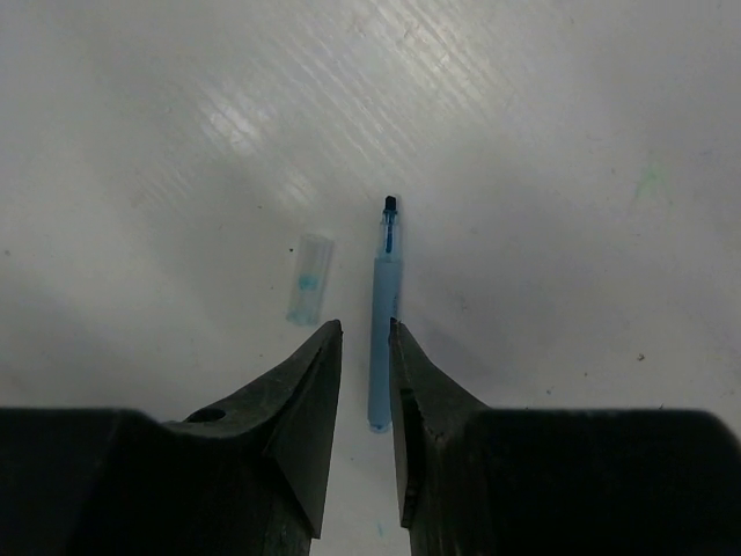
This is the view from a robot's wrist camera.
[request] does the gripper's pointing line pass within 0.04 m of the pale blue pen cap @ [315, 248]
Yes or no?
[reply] Yes
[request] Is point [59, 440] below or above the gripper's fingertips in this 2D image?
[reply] Below
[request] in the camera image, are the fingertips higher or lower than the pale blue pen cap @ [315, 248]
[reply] Lower
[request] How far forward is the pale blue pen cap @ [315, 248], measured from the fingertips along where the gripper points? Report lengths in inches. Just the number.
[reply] 2.0
